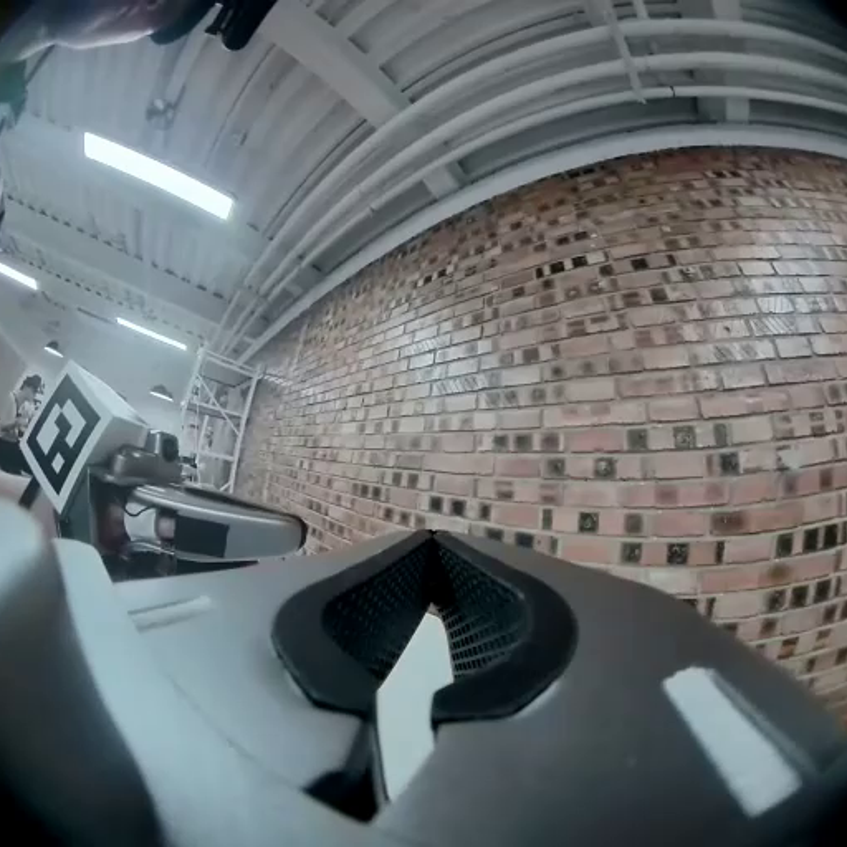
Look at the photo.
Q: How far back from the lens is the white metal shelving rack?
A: 197.2 cm.
